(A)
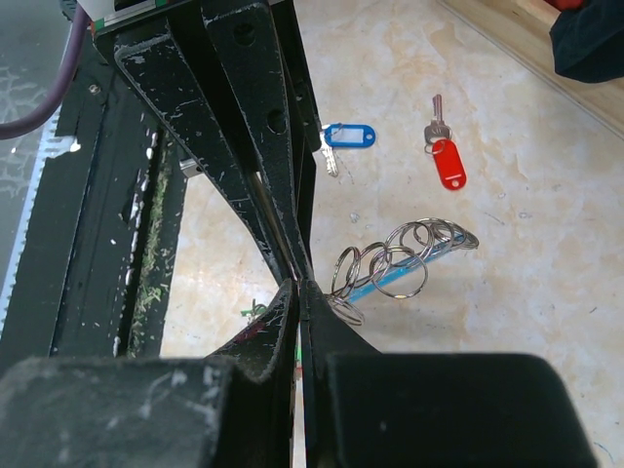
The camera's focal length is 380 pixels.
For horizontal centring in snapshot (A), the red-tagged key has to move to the left.
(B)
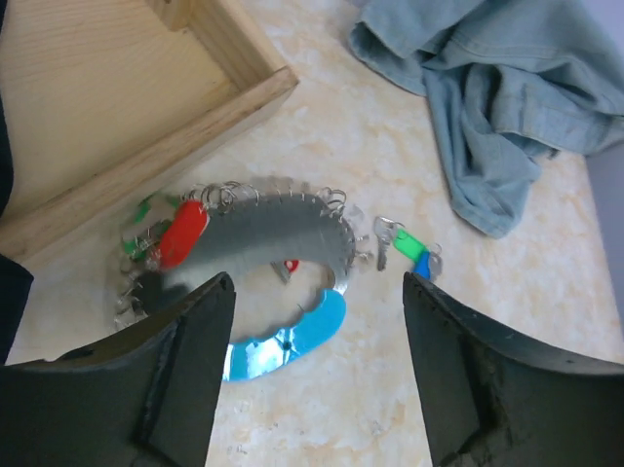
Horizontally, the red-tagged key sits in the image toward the left.
